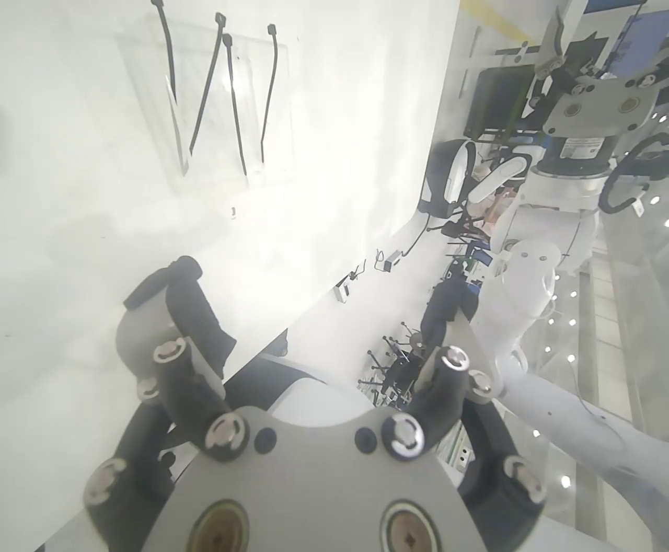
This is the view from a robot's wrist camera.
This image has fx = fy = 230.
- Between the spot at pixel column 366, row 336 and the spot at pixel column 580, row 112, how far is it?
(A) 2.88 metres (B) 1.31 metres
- A
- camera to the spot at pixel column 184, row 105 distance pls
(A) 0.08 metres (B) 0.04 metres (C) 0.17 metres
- C
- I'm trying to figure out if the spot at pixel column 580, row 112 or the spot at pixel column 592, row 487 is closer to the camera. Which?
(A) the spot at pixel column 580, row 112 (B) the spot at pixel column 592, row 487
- A
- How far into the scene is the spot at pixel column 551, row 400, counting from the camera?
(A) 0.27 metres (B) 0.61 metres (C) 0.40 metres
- C
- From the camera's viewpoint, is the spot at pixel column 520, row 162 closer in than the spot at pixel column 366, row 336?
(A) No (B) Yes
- B
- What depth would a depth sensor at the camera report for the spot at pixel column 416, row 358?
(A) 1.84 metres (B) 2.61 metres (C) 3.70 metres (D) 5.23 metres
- C
